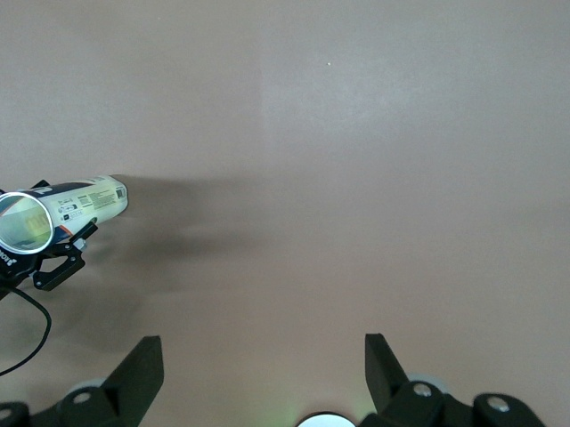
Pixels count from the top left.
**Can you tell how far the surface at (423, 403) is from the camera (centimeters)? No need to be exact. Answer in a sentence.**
Along the camera's viewing axis, the surface at (423, 403) is 10 cm out.

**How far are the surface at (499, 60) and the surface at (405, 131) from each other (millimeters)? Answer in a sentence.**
The surface at (499, 60) and the surface at (405, 131) are 178 mm apart.

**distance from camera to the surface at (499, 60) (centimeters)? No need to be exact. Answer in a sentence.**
The surface at (499, 60) has a depth from the camera of 54 cm.

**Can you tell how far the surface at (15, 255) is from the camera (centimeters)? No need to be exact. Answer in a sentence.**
Measured from the camera, the surface at (15, 255) is 38 cm away.

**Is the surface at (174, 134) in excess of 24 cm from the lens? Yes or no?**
yes

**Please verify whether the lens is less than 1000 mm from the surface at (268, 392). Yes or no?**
yes

